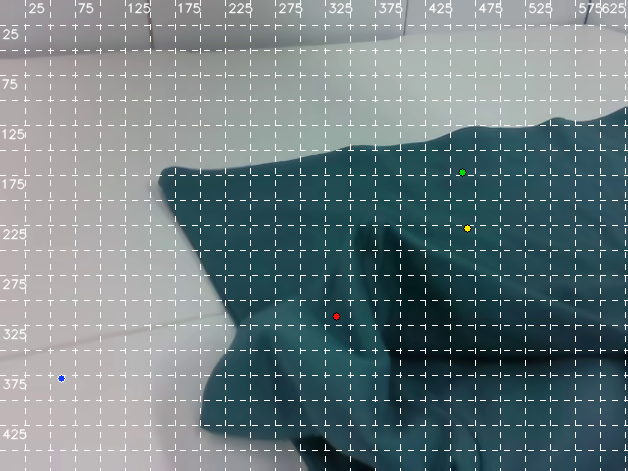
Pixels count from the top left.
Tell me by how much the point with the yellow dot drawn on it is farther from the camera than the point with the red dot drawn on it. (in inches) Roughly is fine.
6
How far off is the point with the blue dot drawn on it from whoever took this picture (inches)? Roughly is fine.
12
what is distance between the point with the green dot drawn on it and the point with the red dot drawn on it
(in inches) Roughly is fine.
11
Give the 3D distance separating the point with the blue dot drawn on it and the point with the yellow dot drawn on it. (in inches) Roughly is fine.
12
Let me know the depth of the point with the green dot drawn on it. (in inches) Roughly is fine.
21
